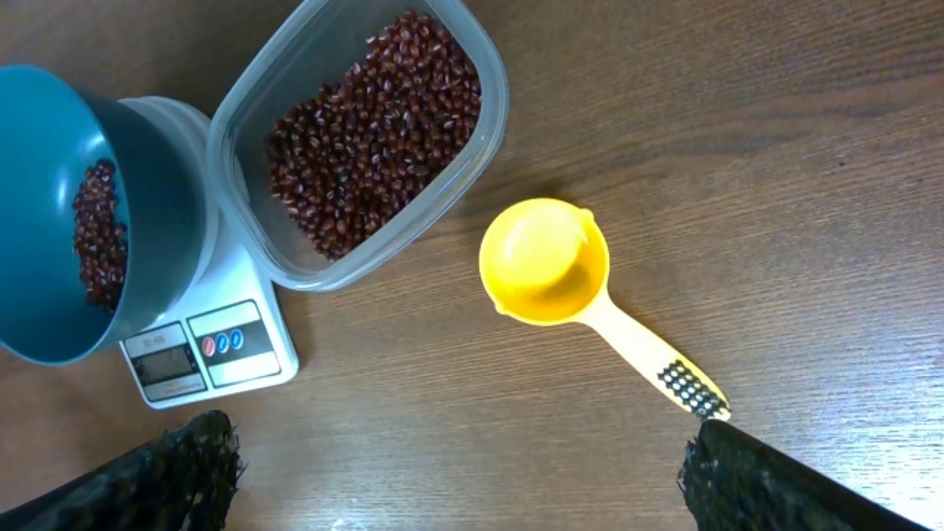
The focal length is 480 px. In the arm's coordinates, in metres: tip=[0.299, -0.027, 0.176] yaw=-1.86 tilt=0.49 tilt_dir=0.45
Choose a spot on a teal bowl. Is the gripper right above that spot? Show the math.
Teal bowl: at (67, 127)
Going straight down, the gripper lands at: (572, 313)
Error right in the image ≈ -0.323 m
Error up in the image ≈ 0.107 m
Image right, in the arm's axes = (cos(yaw), sin(yaw)) = (cos(-1.86), sin(-1.86)) = (-0.285, -0.958)
Image up, in the arm's axes = (-sin(yaw), cos(yaw)) = (0.958, -0.285)
Move = error right · image right + error up · image up = -0.323 · (-0.285, -0.958) + 0.107 · (0.958, -0.285) = (0.195, 0.279) m
Target = tip + move = (0.299, -0.027) + (0.195, 0.279) = (0.494, 0.252) m
Distance to move = √(0.195² + 0.279²) = 0.340 m
Lined up (within 0.02 m)? 0.340 ≥ 0.02, so no
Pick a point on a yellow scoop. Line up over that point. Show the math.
Yellow scoop: at (542, 252)
Going straight down, the gripper lands at: (572, 313)
Error right in the image ≈ -0.017 m
Error up in the image ≈ 0.030 m
Image right, in the arm's axes = (cos(yaw), sin(yaw)) = (cos(-1.86), sin(-1.86)) = (-0.285, -0.958)
Image up, in the arm's axes = (-sin(yaw), cos(yaw)) = (0.958, -0.285)
Move = error right · image right + error up · image up = -0.017 · (-0.285, -0.958) + 0.030 · (0.958, -0.285) = (0.034, 0.008) m
Target = tip + move = (0.299, -0.027) + (0.034, 0.008) = (0.333, -0.019) m
Distance to move = √(0.034² + 0.008²) = 0.035 m
Lined up before moving (within 0.02 m)? 0.035 ≥ 0.02, so no
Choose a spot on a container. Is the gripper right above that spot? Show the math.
Container: at (316, 44)
Going straight down, the gripper lands at: (572, 313)
Error right in the image ≈ -0.126 m
Error up in the image ≈ 0.135 m
Image right, in the arm's axes = (cos(yaw), sin(yaw)) = (cos(-1.86), sin(-1.86)) = (-0.285, -0.958)
Image up, in the arm's axes = (-sin(yaw), cos(yaw)) = (0.958, -0.285)
Move = error right · image right + error up · image up = -0.126 · (-0.285, -0.958) + 0.135 · (0.958, -0.285) = (0.165, 0.082) m
Target = tip + move = (0.299, -0.027) + (0.165, 0.082) = (0.464, 0.055) m
Distance to move = √(0.165² + 0.082²) = 0.184 m
Lined up (within 0.02 m)? 0.184 ≥ 0.02, so no
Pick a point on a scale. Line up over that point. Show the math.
Scale: at (214, 351)
Going straight down, the gripper lands at: (572, 313)
Error right in the image ≈ -0.253 m
Error up in the image ≈ -0.046 m
Image right, in the arm's axes = (cos(yaw), sin(yaw)) = (cos(-1.86), sin(-1.86)) = (-0.285, -0.958)
Image up, in the arm's axes = (-sin(yaw), cos(yaw)) = (0.958, -0.285)
Move = error right · image right + error up · image up = -0.253 · (-0.285, -0.958) + (-0.046) · (0.958, -0.285) = (0.028, 0.255) m
Target = tip + move = (0.299, -0.027) + (0.028, 0.255) = (0.327, 0.228) m
Distance to move = √(0.028² + 0.255²) = 0.257 m
Lined up before moving (within 0.02 m)? 0.257 ≥ 0.02, so no
